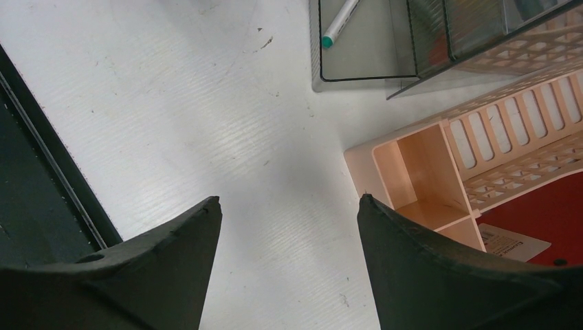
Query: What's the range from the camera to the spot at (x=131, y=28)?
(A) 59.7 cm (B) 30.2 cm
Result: (B) 30.2 cm
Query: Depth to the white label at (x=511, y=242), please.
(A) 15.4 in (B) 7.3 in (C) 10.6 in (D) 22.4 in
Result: (C) 10.6 in
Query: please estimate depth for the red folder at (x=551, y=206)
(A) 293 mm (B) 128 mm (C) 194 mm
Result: (A) 293 mm
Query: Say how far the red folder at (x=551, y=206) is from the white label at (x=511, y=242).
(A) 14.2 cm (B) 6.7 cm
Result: (B) 6.7 cm
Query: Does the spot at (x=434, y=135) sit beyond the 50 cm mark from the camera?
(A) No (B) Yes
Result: (A) No
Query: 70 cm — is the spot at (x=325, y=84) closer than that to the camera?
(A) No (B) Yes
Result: (B) Yes
